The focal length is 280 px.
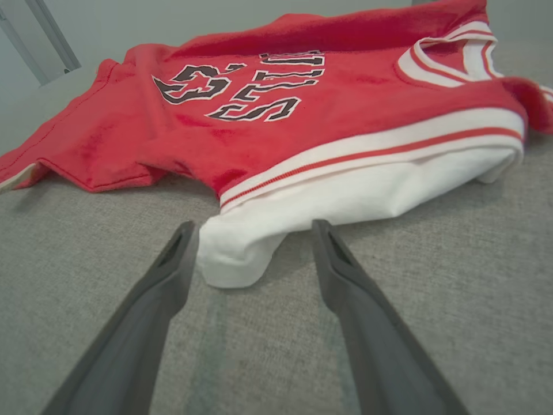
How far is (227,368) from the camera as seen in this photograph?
0.109 metres

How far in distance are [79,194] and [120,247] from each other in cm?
7.0

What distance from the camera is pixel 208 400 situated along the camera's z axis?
104 millimetres

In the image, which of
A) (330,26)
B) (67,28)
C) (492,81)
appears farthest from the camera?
(67,28)

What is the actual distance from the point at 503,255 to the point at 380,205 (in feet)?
0.170

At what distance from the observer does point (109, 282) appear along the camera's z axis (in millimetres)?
140

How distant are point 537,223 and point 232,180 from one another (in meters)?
0.138

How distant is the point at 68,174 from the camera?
0.599ft

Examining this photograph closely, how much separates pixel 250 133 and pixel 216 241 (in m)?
0.094

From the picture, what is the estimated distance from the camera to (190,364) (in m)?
0.112

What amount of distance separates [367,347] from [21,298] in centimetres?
18.4

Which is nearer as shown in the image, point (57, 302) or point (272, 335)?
point (272, 335)

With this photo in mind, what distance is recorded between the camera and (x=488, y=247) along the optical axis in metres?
0.126

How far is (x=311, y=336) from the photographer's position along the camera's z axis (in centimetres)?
11.2

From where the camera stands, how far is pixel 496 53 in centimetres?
24.6

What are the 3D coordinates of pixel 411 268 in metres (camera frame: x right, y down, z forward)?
(0.055, 0.025, 0.123)

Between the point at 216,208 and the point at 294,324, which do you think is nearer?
the point at 294,324

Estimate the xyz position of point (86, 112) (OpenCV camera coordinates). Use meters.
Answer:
(-0.189, -0.095, 0.261)

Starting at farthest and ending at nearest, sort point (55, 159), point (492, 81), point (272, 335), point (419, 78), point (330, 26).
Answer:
point (330, 26)
point (419, 78)
point (55, 159)
point (492, 81)
point (272, 335)

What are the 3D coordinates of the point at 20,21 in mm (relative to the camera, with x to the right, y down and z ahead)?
(-729, -535, 701)

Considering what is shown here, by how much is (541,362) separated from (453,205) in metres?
0.067

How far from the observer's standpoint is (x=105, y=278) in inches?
5.59
